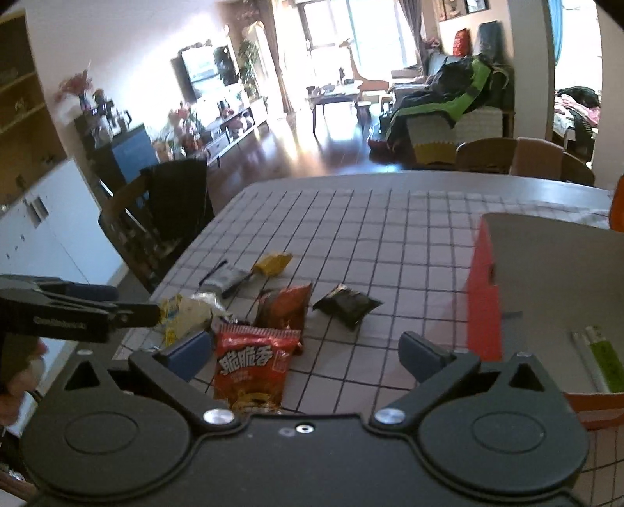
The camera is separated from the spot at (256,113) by 379.7 cm.
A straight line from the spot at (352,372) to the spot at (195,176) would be 111.1 cm long.
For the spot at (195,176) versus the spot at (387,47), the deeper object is the spot at (387,47).
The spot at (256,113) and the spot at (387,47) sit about 231.6 cm from each other.
